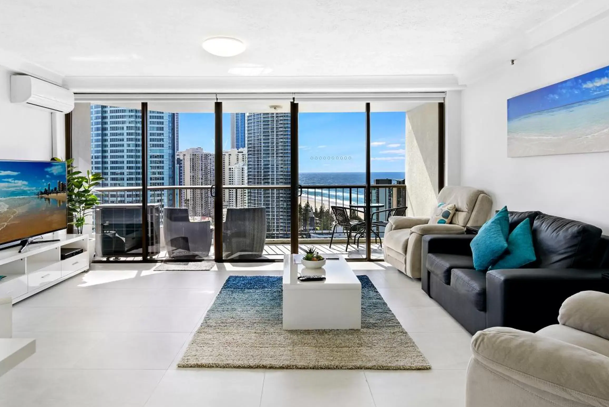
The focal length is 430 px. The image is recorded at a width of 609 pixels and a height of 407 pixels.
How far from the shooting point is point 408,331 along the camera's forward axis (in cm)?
329

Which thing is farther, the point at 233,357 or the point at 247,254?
the point at 247,254

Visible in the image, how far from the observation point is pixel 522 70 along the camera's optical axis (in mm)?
4073

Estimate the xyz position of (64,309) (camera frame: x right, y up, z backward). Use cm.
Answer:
(-212, -93, -376)

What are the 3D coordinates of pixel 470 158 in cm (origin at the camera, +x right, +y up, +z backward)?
(203, 55, -531)

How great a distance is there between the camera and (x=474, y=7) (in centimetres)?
306

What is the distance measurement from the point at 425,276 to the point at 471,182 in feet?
5.41

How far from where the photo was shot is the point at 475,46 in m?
4.03

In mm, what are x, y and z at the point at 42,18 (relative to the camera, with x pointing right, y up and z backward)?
(-1988, 1404, -3131)

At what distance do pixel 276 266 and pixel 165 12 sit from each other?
335cm

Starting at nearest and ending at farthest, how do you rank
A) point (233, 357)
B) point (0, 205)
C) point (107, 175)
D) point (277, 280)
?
point (233, 357) < point (0, 205) < point (277, 280) < point (107, 175)

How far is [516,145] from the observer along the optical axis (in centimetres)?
413

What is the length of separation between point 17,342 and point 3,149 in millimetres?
3863

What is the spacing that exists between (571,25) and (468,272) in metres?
1.99

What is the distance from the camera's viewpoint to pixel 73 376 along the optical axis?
253 centimetres

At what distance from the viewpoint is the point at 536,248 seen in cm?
335

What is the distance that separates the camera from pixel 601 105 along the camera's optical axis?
9.96 feet

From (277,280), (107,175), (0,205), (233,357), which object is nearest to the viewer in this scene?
(233,357)

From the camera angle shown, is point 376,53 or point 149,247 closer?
point 376,53

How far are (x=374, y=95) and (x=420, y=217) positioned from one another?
168cm

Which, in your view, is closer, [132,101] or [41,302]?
[41,302]

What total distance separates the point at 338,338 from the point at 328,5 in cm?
235

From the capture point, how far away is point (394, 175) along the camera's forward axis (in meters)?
5.77
